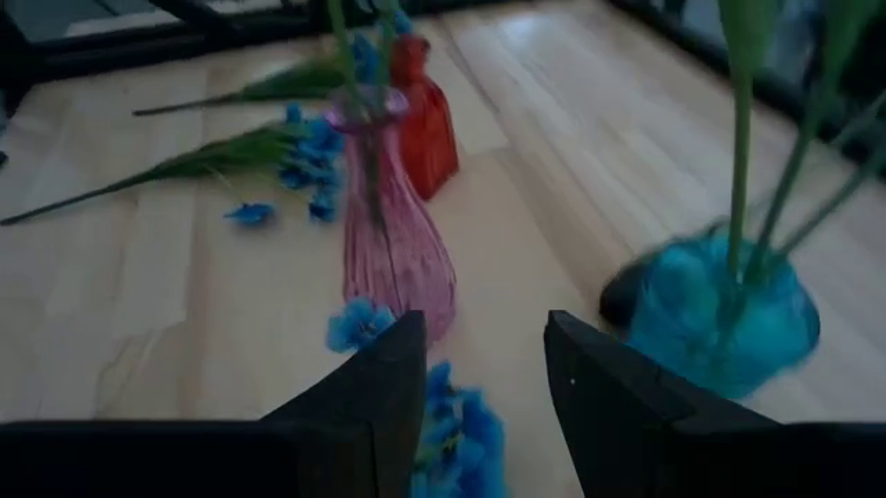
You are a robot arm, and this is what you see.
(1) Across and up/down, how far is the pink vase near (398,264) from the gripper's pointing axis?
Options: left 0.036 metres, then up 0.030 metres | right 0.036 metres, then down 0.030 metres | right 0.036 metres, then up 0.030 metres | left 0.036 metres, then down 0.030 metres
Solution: left 0.036 metres, then down 0.030 metres
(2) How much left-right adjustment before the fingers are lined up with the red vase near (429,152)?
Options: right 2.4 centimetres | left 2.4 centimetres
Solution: left 2.4 centimetres
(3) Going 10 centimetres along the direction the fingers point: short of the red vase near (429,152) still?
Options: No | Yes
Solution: Yes
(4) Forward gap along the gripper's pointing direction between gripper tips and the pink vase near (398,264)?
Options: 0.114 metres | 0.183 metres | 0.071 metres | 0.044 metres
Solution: 0.114 metres
